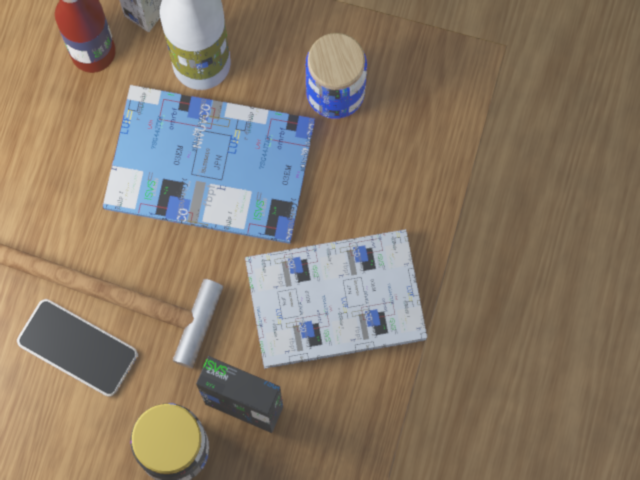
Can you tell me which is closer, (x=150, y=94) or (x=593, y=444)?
(x=150, y=94)

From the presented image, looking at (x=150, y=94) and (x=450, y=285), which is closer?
(x=150, y=94)

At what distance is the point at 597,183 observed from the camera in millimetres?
3155

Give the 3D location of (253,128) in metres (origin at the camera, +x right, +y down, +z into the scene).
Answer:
(-0.086, -0.144, 2.284)

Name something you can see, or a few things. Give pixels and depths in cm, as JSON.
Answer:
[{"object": "jar", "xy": [170, 442], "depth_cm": 209.1}, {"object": "box", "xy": [240, 394], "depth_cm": 204.1}]

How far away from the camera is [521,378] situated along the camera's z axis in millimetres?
3073

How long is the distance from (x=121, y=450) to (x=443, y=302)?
1.029m

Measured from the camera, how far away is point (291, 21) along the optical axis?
233.0 centimetres

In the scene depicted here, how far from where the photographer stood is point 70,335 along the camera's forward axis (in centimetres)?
222.3

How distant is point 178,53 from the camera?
218.7 centimetres

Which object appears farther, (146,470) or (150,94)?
(150,94)

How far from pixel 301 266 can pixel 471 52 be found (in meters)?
0.367

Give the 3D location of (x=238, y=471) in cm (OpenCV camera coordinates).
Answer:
(-10.1, 28.7, 219.2)

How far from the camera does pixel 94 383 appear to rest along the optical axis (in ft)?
7.248

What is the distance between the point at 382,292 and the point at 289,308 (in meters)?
0.119

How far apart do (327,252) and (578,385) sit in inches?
38.14

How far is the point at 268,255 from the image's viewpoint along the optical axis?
2.239 metres

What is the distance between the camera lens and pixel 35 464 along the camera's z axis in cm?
219.4
